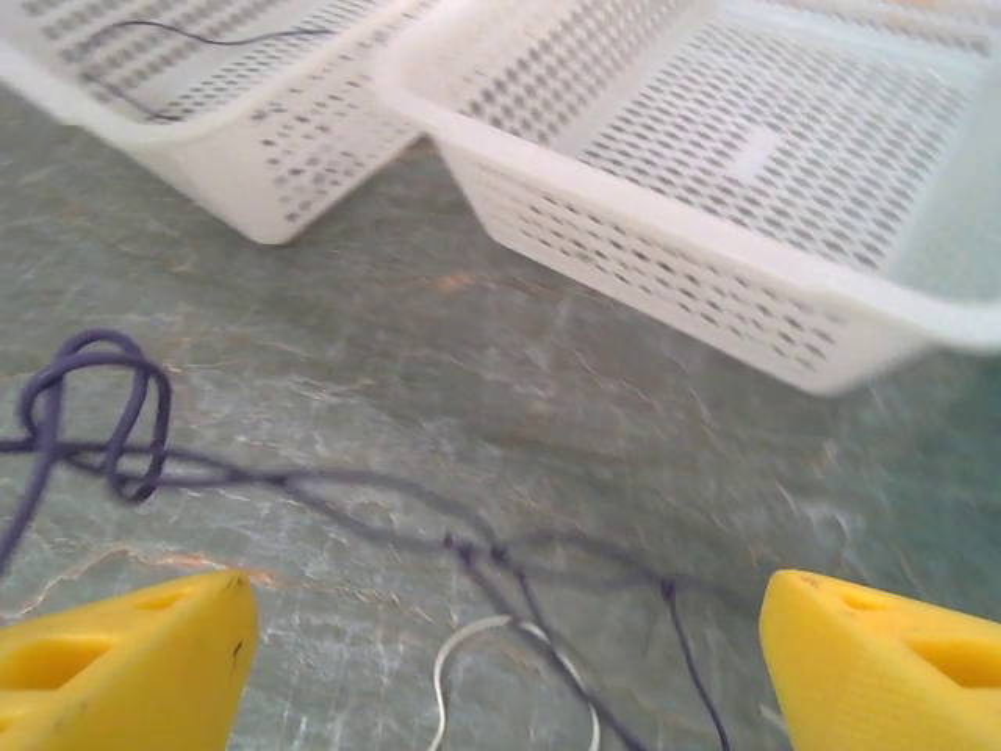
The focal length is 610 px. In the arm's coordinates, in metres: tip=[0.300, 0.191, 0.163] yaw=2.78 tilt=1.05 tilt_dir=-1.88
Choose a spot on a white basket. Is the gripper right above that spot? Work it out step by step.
White basket: pixel (767, 172)
Going straight down, the gripper lands at: (548, 703)
Offset right in the picture ≈ 0.135 m
Offset up in the picture ≈ 0.260 m
Picture right, in the arm's axes = (cos(yaw), sin(yaw)) = (cos(2.78), sin(2.78)) = (-0.935, 0.354)
Picture up, in the arm's axes = (-sin(yaw), cos(yaw)) = (-0.354, -0.935)
Move = offset right × picture right + offset up × picture up = 0.135 × (-0.935, 0.354) + 0.260 × (-0.354, -0.935) = (-0.218, -0.195) m
Target = tip + move = (0.300, 0.191) + (-0.218, -0.195) = (0.082, -0.004) m
Length of the move = √((-0.218)² + (-0.195)²) = 0.292 m
Lined up (within 0.02 m)? 0.292 ≥ 0.02, so no
